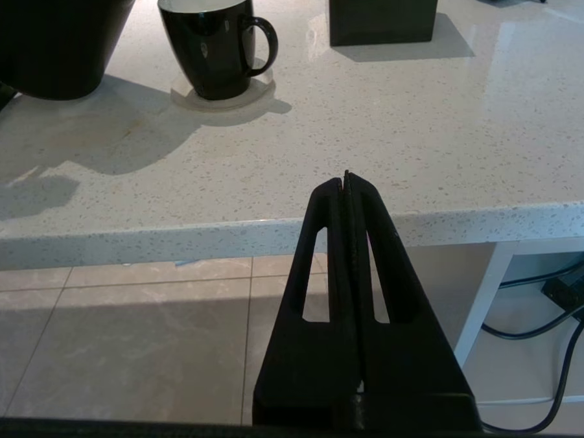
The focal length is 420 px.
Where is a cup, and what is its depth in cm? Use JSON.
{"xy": [214, 43], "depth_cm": 38.9}
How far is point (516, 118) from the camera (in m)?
0.39
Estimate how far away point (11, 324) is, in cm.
121.9
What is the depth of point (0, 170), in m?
0.37
